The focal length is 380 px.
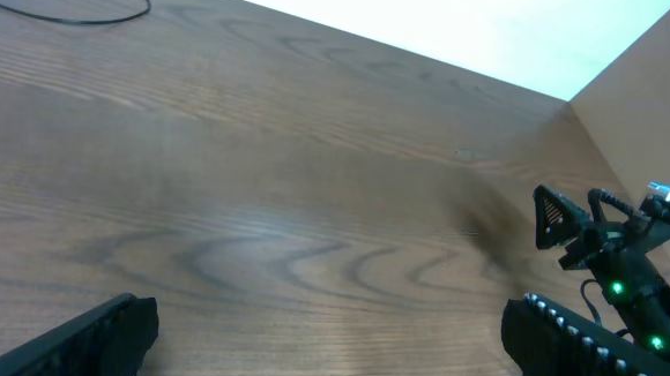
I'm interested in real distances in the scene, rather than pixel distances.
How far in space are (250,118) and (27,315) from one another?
1.186 ft

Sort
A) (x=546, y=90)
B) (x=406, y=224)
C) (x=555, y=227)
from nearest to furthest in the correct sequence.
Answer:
1. (x=555, y=227)
2. (x=406, y=224)
3. (x=546, y=90)

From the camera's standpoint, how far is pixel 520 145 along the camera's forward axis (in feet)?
2.793

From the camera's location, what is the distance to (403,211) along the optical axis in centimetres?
59.7

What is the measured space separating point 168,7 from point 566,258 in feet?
2.369

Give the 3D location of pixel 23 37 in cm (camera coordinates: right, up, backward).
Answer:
(-42.4, 20.5, -50.1)

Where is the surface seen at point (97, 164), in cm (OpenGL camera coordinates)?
(-28.4, 2.8, -44.4)

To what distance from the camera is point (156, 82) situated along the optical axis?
1.795 feet

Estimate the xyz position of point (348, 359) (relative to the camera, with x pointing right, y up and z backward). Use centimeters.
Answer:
(1.5, -19.8, -43.3)

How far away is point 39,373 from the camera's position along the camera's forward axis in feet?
0.203

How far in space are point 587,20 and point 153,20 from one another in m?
0.955

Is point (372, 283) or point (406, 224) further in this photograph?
point (406, 224)

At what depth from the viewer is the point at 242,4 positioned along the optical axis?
29.07 inches

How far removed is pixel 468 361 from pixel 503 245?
229 millimetres

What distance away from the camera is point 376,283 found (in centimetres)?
50.5

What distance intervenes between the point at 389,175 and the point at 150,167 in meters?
0.361

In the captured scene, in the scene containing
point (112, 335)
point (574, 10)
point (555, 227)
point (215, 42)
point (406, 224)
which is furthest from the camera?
point (574, 10)

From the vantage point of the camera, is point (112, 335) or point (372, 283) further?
point (372, 283)

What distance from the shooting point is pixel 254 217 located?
1.602 feet

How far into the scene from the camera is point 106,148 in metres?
0.460

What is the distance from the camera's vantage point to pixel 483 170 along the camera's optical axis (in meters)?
0.744

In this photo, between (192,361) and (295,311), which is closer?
(192,361)

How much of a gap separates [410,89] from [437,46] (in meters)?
0.181
